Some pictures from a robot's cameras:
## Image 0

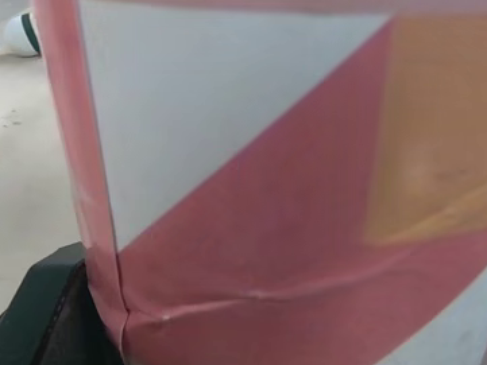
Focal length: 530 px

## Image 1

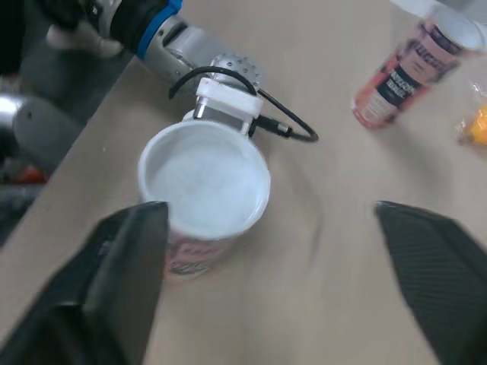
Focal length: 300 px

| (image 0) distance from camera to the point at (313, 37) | 47 mm |
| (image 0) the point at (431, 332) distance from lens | 56 mm |
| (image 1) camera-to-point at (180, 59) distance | 278 mm |
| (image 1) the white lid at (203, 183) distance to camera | 154 mm |
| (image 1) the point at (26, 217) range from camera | 245 mm |
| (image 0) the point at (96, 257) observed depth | 61 mm |
